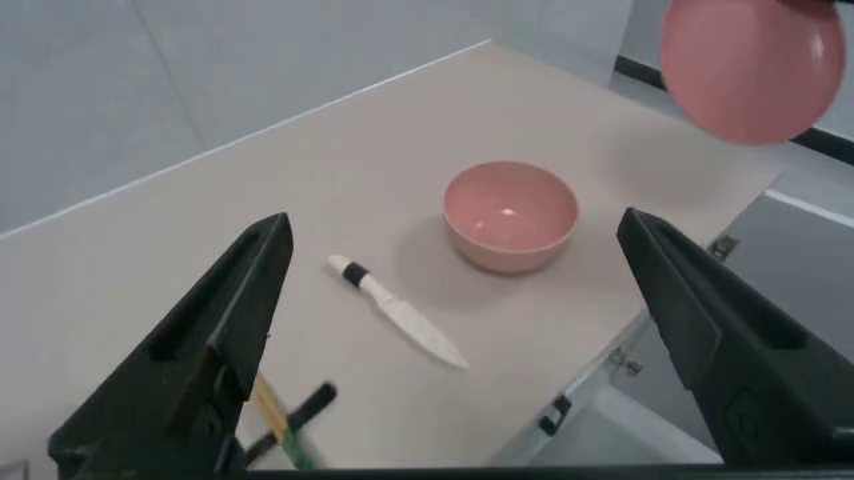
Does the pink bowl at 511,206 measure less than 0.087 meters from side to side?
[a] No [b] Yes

a

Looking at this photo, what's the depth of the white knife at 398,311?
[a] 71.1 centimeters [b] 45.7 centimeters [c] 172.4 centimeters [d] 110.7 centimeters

b

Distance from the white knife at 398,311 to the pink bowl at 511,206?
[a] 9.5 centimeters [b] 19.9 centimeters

b

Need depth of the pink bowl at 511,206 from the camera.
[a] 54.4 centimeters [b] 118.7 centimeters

a

